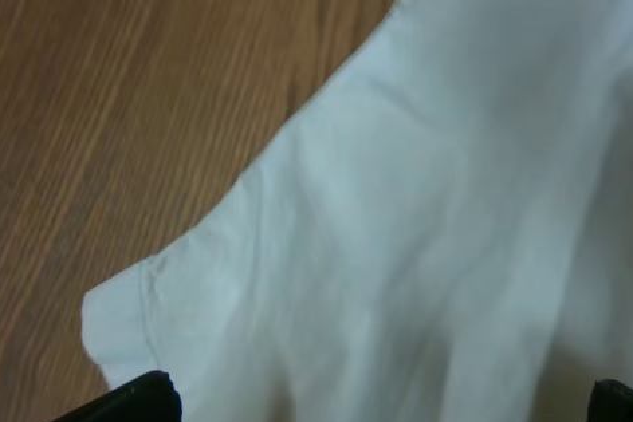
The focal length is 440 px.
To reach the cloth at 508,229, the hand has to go right.
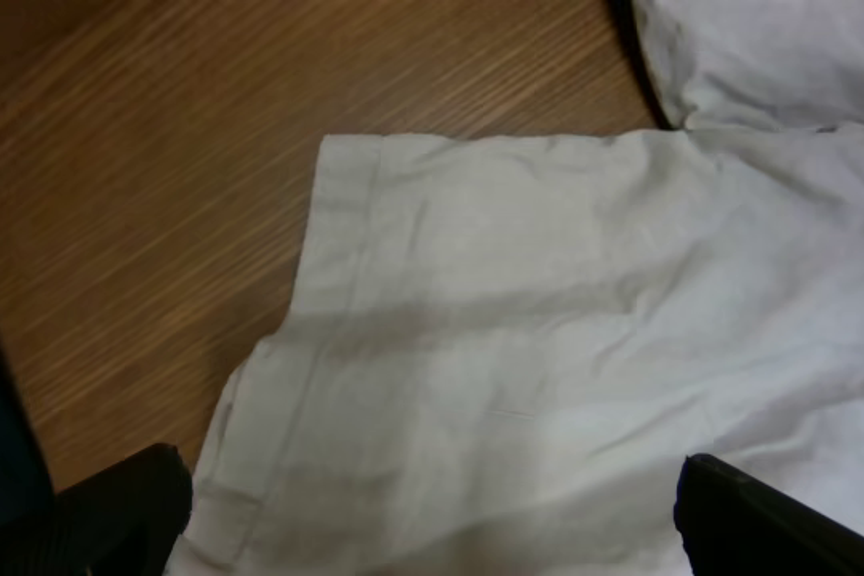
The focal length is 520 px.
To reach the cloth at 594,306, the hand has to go right.
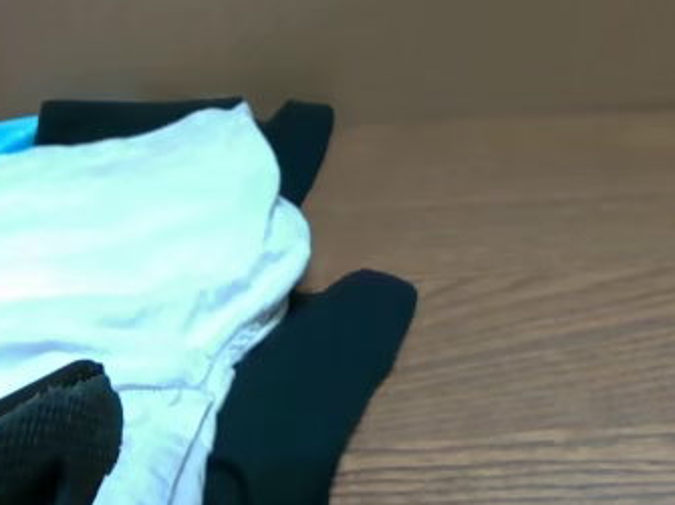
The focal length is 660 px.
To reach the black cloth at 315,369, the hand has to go left.
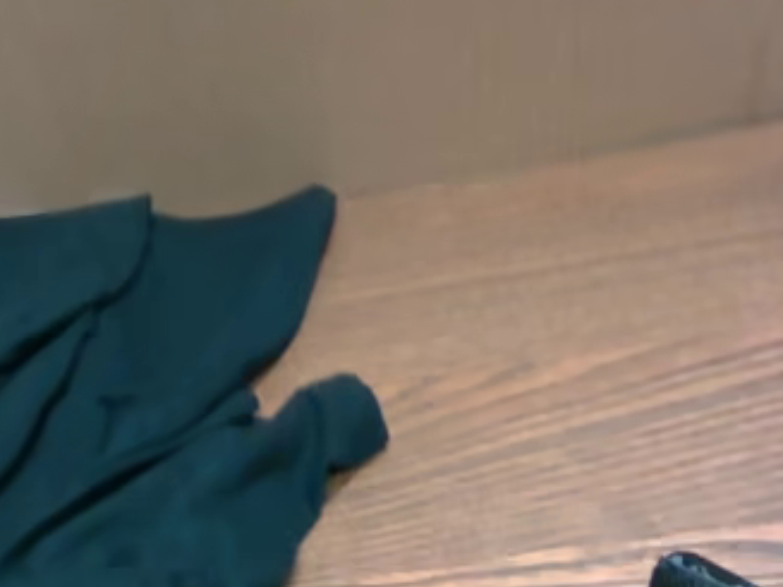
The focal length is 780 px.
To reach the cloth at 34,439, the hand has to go left.
